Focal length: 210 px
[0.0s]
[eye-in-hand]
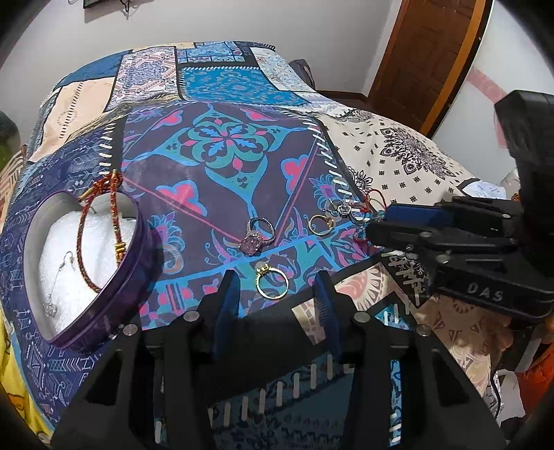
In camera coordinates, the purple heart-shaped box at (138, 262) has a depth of 0.09 metres.
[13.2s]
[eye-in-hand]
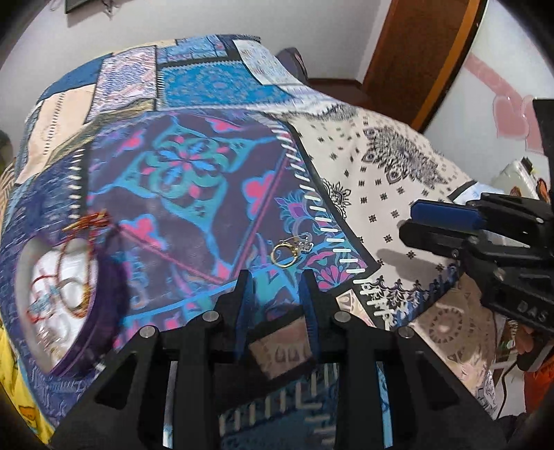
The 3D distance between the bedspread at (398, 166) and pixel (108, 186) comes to 0.25 metres.
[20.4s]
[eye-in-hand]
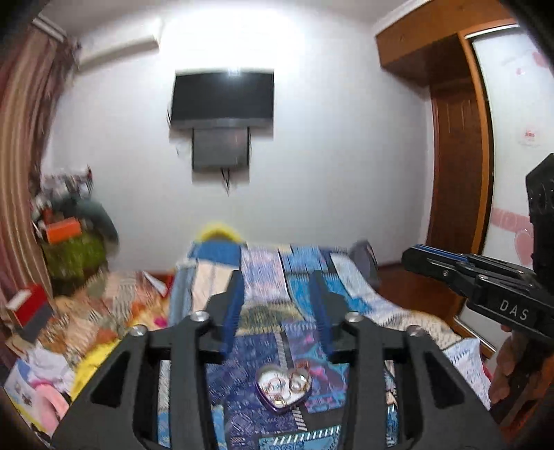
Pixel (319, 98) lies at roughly 1.45 metres from the camera.
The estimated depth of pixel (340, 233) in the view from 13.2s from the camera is 0.17 metres.
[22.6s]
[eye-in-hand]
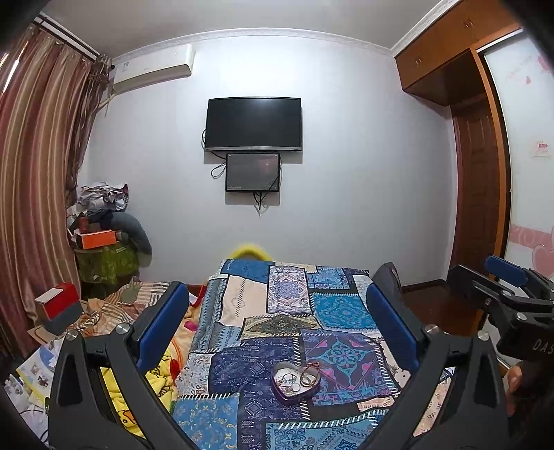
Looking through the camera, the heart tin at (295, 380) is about 0.34 metres away.
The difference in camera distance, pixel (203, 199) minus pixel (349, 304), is 0.80 metres.
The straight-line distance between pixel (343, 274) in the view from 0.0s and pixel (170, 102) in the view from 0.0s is 0.26 metres.
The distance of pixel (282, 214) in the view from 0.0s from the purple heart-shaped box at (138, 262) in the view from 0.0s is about 0.10 metres.
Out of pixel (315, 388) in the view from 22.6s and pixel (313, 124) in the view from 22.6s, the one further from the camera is pixel (313, 124) in the view from 22.6s.
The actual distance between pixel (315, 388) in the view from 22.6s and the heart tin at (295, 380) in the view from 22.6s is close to 0.05 metres.
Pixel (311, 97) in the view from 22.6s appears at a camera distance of 1.52 metres.
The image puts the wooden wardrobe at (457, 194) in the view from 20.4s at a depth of 1.46 metres.
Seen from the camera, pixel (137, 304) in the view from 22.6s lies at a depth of 0.87 metres.
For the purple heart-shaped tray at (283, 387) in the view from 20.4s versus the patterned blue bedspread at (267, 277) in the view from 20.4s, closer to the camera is the purple heart-shaped tray.
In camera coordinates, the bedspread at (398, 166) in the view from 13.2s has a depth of 0.17 metres.
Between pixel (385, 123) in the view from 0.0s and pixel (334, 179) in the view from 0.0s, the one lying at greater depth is pixel (385, 123) in the view from 0.0s.
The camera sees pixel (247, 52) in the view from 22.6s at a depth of 1.43 metres.
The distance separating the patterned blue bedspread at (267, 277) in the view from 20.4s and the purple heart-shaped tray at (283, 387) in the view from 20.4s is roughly 0.51 metres.
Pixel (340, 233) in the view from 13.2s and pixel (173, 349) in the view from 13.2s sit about 0.15 metres from each other.
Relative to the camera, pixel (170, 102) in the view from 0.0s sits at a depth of 0.21 metres.
